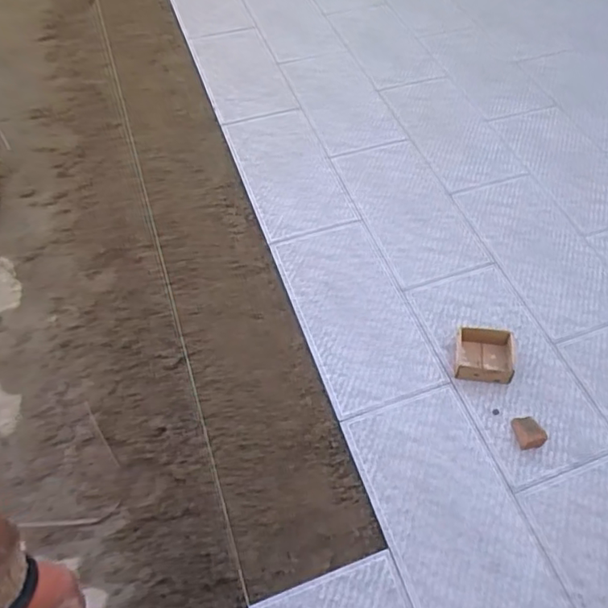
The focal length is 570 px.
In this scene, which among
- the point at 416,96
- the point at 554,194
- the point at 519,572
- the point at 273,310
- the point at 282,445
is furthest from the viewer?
the point at 416,96

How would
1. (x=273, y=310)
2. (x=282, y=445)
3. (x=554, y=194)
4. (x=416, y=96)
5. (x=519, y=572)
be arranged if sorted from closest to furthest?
1. (x=519, y=572)
2. (x=282, y=445)
3. (x=273, y=310)
4. (x=554, y=194)
5. (x=416, y=96)

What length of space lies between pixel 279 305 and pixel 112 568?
0.721 metres

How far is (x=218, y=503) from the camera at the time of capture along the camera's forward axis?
1.262 metres

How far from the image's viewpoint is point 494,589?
1127 millimetres

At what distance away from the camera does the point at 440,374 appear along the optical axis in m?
1.396

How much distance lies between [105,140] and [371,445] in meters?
1.381

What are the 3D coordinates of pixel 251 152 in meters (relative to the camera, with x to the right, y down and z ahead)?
(-0.172, -0.507, 1.914)

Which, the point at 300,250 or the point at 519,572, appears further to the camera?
the point at 300,250

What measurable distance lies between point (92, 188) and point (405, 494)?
4.565ft

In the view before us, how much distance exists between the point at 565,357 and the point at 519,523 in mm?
453

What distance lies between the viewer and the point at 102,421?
58.46 inches

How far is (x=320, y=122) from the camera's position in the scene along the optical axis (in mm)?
1958

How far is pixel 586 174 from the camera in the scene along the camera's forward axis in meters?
1.816

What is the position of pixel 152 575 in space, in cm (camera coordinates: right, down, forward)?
(-32.2, 58.2, 126.4)

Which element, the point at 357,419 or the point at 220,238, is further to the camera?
the point at 220,238

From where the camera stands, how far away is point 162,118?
192.8cm

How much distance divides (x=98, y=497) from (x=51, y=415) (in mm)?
278

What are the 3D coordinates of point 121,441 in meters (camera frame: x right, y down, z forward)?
(-0.440, 0.334, 1.434)

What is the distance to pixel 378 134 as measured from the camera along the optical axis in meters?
1.935

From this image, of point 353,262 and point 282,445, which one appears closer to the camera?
point 282,445

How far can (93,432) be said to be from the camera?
1495 millimetres

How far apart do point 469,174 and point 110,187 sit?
45.42 inches
